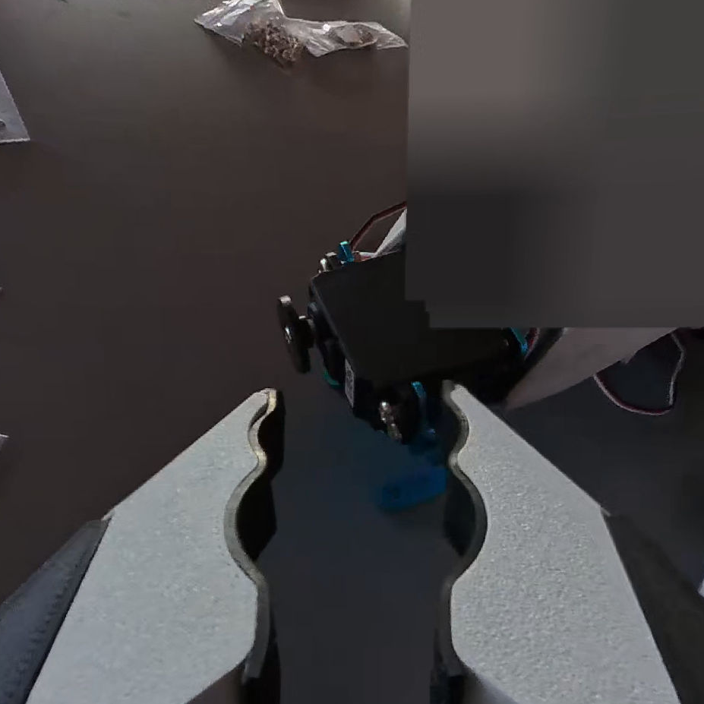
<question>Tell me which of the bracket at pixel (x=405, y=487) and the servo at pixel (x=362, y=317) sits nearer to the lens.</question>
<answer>servo</answer>
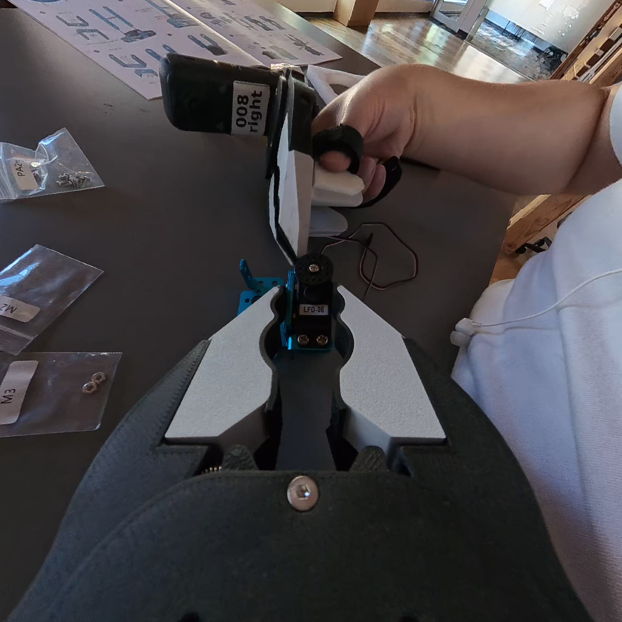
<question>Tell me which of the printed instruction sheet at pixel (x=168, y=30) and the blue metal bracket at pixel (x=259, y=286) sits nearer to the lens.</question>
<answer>blue metal bracket</answer>
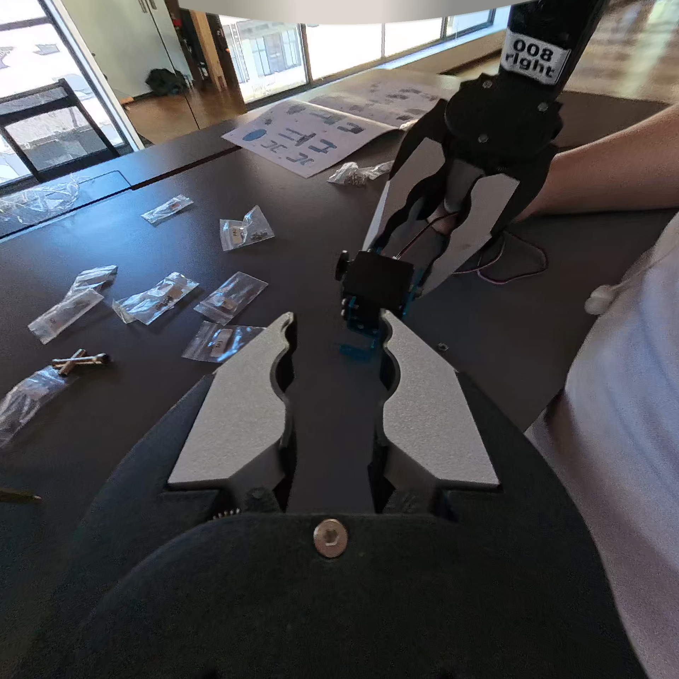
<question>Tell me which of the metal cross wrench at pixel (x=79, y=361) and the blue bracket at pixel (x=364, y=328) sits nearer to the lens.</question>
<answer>blue bracket</answer>
